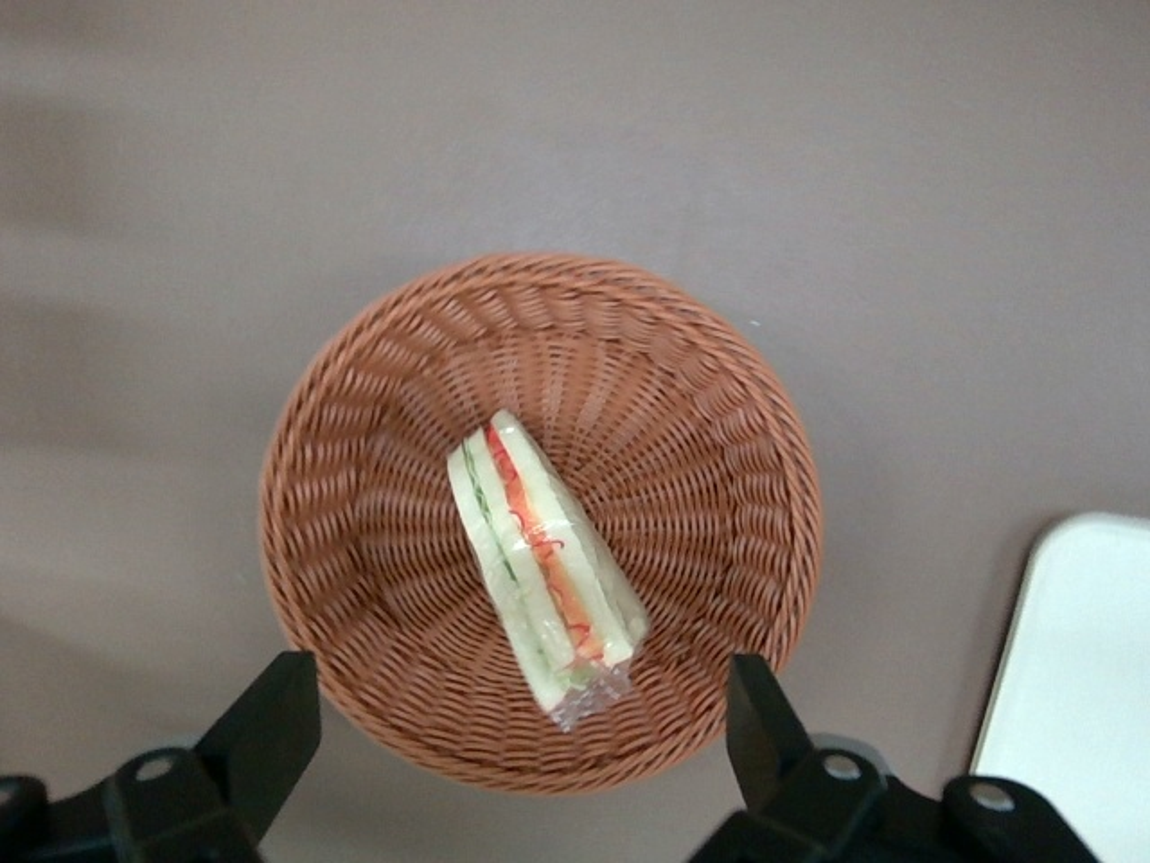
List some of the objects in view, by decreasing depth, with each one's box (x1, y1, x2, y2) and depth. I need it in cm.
- white plastic tray: [972, 514, 1150, 863]; 43.1 cm
- brown wicker basket: [261, 255, 821, 793]; 39.3 cm
- wrapped sandwich: [447, 412, 649, 730]; 30.4 cm

